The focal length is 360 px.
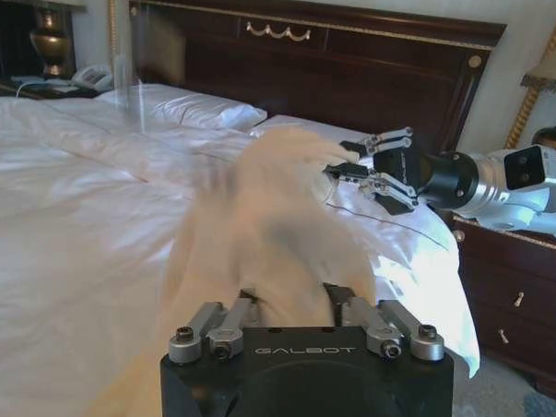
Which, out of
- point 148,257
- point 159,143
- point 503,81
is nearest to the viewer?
point 148,257

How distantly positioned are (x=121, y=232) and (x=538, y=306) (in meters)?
1.348

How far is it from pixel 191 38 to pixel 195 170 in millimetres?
1303

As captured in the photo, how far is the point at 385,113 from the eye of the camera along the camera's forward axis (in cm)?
171.6

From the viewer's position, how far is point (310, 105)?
1861mm

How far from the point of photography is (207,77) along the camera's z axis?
2.067 meters

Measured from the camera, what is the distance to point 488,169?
1.323ft

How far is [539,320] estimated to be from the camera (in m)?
1.253

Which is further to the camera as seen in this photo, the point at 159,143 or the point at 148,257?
the point at 159,143

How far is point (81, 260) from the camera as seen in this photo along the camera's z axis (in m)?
0.707

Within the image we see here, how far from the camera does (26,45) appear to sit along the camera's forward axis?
10.152 ft

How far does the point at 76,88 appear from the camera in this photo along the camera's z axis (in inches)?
83.80

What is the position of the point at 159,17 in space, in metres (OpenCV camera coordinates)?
(-0.683, -1.100, 2.075)

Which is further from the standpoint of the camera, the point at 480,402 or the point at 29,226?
the point at 480,402

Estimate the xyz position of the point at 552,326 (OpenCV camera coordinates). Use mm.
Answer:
(944, 404, 1241)

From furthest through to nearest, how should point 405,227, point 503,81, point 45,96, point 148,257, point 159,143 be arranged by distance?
1. point 45,96
2. point 503,81
3. point 159,143
4. point 405,227
5. point 148,257

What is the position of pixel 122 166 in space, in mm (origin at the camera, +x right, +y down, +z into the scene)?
(-478, -129, 1108)

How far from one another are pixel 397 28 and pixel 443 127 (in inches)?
18.79

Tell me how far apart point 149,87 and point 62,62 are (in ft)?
2.528

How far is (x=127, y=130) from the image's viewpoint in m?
1.291

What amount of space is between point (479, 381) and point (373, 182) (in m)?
1.336

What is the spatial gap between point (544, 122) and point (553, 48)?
0.281 meters

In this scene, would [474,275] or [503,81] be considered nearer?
[474,275]
